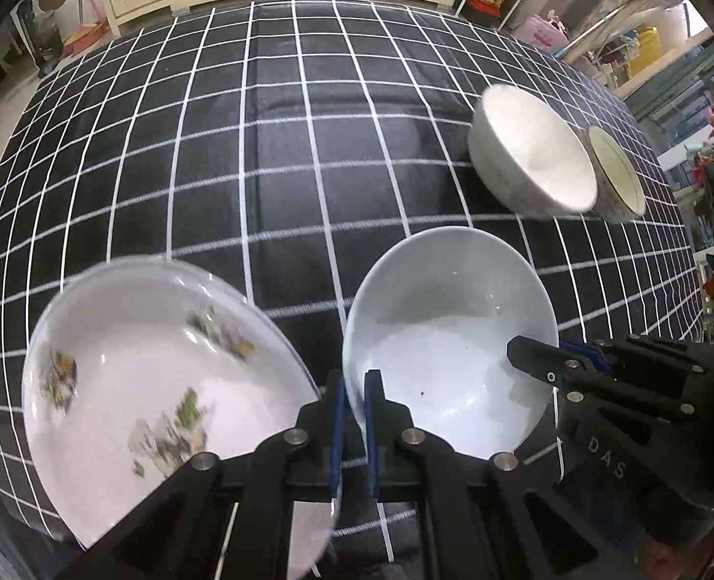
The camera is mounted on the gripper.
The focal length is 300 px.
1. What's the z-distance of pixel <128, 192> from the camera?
~153 millimeters
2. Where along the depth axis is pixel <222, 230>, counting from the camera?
~162 millimeters
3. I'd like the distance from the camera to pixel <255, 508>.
~51 millimeters
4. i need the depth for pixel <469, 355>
~174 millimeters
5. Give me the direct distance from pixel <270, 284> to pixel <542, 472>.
~245 millimeters
